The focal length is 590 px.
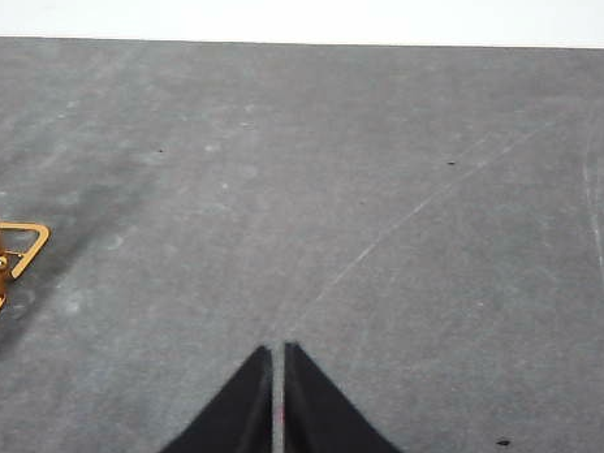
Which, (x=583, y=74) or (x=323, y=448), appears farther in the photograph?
(x=583, y=74)

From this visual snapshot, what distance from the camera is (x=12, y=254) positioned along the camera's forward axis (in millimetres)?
346

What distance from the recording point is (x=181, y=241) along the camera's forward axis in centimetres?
36.1

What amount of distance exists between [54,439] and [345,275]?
17.0cm

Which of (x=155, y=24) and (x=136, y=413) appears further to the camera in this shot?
(x=155, y=24)

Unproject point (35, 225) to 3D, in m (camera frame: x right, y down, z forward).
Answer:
(-0.171, 0.000, 0.372)

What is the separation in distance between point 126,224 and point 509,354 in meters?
0.239

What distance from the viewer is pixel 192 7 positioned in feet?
2.254

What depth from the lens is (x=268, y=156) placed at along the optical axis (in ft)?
1.498

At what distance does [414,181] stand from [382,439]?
13.84 inches

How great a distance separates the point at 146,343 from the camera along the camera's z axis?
0.289m

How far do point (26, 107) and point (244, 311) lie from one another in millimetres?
355

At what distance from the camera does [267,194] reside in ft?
1.342

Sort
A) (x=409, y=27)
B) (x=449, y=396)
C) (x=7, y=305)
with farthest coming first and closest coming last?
(x=409, y=27) > (x=7, y=305) > (x=449, y=396)

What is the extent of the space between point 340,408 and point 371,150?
38.6 centimetres

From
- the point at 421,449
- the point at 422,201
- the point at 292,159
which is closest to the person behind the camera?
the point at 421,449

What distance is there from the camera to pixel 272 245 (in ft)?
1.176

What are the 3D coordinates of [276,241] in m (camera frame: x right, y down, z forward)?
(-0.016, 0.009, 0.362)

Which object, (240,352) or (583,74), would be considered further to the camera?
(583,74)

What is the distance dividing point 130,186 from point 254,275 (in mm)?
138

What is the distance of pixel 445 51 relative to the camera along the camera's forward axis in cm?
67.3

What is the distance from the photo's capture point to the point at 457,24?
0.675 m

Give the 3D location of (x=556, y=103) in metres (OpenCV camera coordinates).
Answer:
(0.229, -0.111, 0.543)
